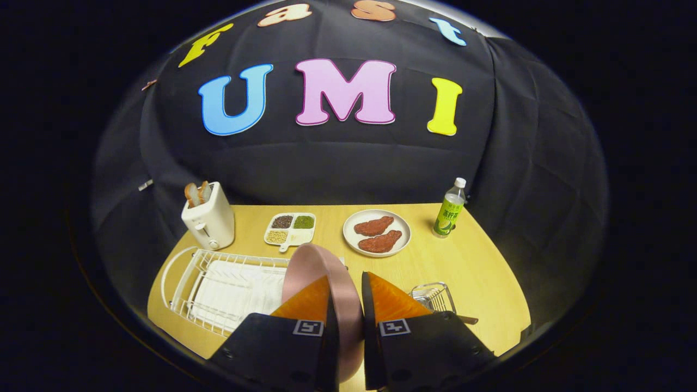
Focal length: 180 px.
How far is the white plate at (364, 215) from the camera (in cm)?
52.1
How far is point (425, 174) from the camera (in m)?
0.695
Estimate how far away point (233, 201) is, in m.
0.633
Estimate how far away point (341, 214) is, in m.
0.589
